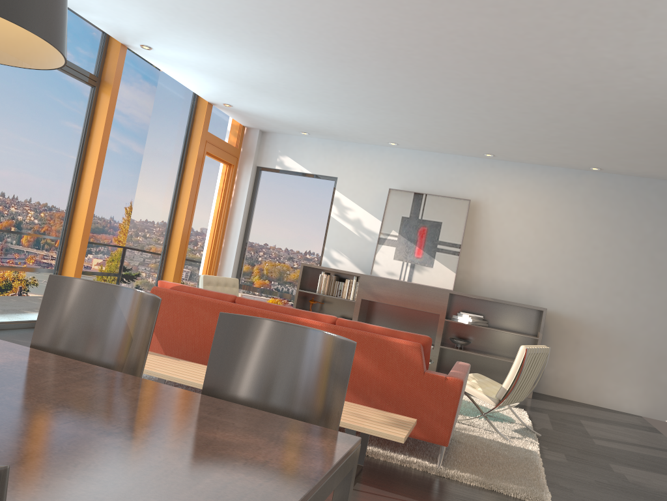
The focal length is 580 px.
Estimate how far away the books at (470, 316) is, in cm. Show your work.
Edge pixels: (457, 313), (483, 318)
True span ≈ 35.9 cm
Span in the image = √((483 - 457)² + (318 - 313)²) = 26 px
Distance from the camera = focal length × true span / span in the image = 580 × 35.9 / 26 = 800.8 cm
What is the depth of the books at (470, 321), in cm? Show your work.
Edge pixels: (452, 317), (488, 323)
True span ≈ 49.4 cm
Span in the image = √((488 - 452)² + (323 - 317)²) = 36 px
Distance from the camera = focal length × true span / span in the image = 580 × 49.4 / 36 = 795.9 cm
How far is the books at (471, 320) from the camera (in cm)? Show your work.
Edge pixels: (451, 317), (488, 322)
True span ≈ 49.7 cm
Span in the image = √((488 - 451)² + (322 - 317)²) = 37 px
Distance from the camera = focal length × true span / span in the image = 580 × 49.7 / 37 = 779.1 cm
